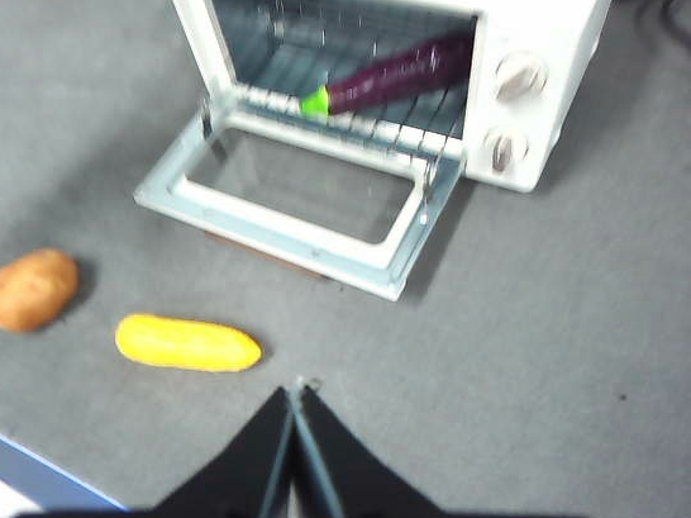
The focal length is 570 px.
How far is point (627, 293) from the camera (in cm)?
49.7
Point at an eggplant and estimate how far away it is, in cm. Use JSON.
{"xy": [435, 63], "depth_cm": 48.9}
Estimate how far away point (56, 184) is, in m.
0.666
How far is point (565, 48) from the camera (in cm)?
39.4
